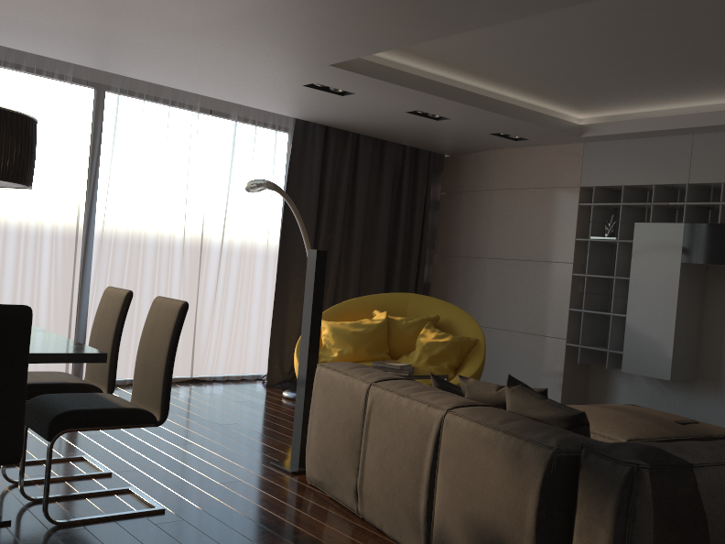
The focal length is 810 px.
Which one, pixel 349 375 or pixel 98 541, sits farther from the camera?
pixel 349 375

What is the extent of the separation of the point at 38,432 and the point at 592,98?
4.59m

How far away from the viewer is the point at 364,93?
20.3 feet

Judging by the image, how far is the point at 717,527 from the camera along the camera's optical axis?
2406mm

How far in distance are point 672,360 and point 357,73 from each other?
131 inches

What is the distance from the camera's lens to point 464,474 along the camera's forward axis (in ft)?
9.72

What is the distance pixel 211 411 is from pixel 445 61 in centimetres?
313

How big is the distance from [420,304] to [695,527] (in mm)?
4609

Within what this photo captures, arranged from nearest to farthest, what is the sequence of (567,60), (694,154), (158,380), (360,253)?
(158,380) < (567,60) < (694,154) < (360,253)

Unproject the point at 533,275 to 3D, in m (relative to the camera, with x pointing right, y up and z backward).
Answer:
(1.62, -0.03, -7.54)

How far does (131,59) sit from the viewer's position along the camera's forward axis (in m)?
5.96

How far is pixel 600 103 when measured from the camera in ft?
20.8

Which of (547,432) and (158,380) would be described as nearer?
(547,432)

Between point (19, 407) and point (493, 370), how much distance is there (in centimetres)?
552

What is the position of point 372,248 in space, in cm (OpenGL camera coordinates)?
(11, 24, -851)

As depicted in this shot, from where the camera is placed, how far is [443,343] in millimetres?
6291

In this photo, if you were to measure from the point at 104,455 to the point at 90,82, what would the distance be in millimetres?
3402

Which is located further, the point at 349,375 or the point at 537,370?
the point at 537,370

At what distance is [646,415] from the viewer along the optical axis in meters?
4.73

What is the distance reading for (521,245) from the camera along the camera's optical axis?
7696 mm

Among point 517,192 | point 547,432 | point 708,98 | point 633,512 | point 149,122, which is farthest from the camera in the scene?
point 517,192

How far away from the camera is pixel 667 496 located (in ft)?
7.67

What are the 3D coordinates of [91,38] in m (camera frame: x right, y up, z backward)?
(-1.72, 1.49, -5.52)
